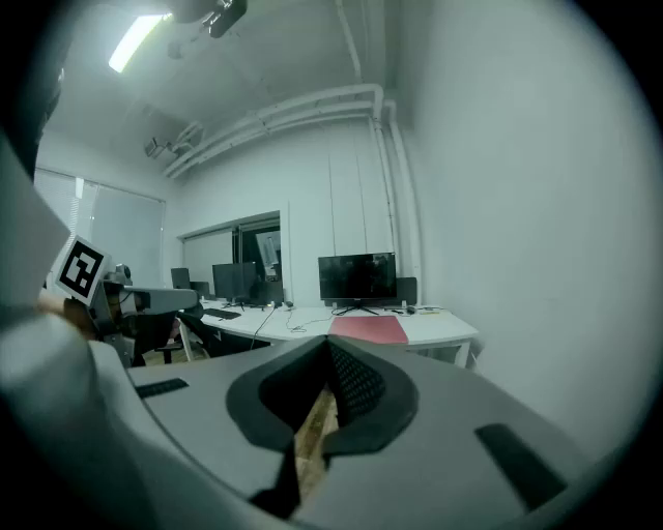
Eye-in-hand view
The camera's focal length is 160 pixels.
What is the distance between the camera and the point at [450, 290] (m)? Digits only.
1.10
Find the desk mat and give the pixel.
[368, 329]
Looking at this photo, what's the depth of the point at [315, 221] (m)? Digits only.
1.56
